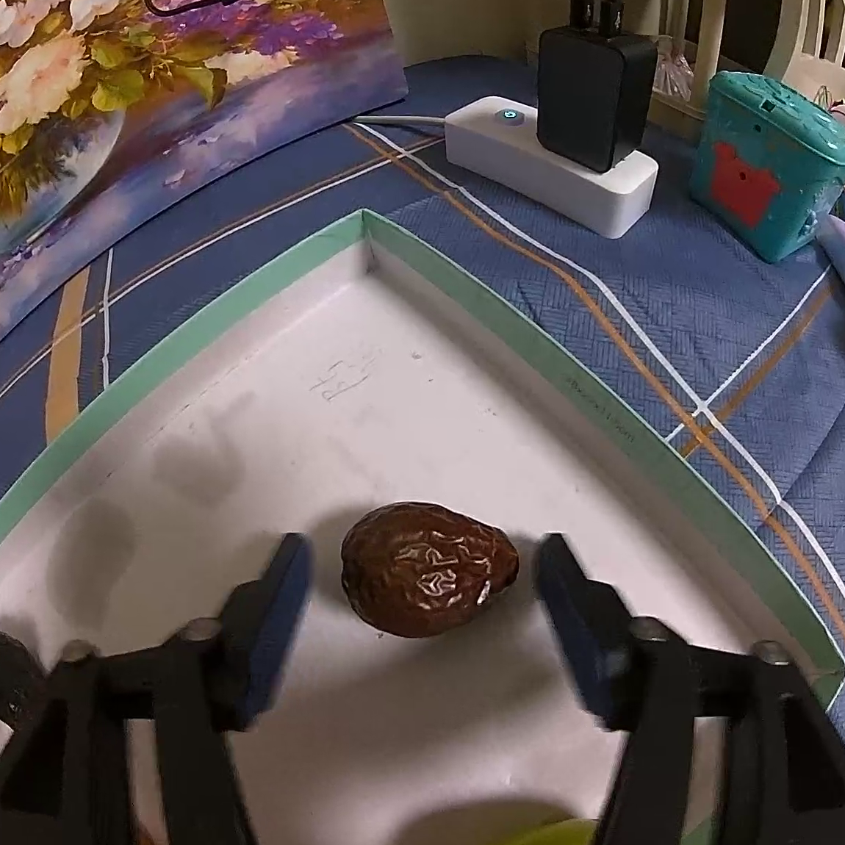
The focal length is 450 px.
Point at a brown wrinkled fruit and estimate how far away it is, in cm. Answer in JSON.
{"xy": [420, 566], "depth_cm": 10.1}
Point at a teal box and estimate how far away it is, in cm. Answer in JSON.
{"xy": [771, 181], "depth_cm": 14.4}
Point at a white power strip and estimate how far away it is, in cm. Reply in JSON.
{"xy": [494, 142], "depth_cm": 19.9}
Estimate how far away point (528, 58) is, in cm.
34.5
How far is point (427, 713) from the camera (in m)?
0.11
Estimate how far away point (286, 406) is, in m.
0.16
